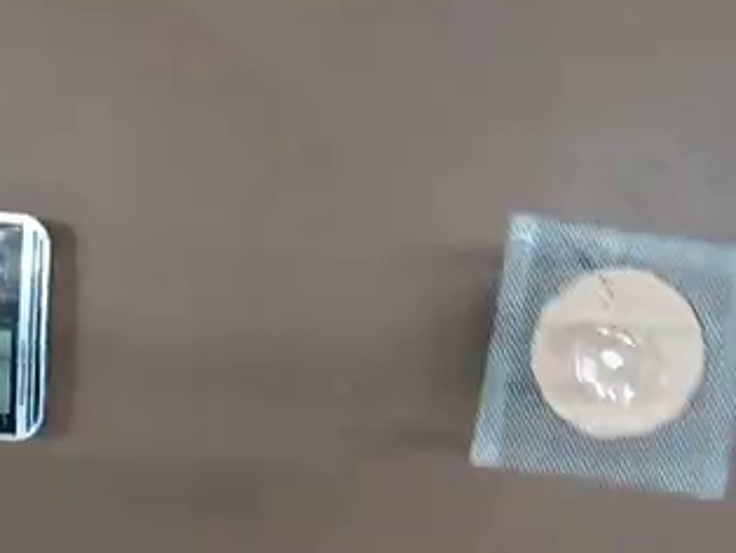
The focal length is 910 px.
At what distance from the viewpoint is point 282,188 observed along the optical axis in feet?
1.94

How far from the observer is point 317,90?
59.0 centimetres

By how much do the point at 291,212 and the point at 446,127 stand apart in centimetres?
11.2

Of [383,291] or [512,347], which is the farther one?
[383,291]

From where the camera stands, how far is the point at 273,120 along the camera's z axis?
1.945ft

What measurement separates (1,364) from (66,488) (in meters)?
0.10

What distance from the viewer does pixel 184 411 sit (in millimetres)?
597

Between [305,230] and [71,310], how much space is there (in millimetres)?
167

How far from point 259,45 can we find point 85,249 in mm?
176

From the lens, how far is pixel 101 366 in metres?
0.60

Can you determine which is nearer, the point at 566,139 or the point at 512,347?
the point at 512,347

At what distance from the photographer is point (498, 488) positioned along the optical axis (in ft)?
1.89

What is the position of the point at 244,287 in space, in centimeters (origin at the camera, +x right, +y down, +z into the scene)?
(-8.0, 0.8, 59.4)

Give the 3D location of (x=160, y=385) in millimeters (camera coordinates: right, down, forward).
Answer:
(-138, 73, 599)

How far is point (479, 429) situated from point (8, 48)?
0.40 metres

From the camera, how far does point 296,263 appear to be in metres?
0.59

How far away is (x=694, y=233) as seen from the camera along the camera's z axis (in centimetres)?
56.6

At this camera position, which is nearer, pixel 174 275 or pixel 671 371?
pixel 671 371

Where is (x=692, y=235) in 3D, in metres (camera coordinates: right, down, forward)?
(0.200, -0.024, 0.566)

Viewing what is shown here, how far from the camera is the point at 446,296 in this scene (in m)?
0.58

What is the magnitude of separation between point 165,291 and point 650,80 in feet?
1.10
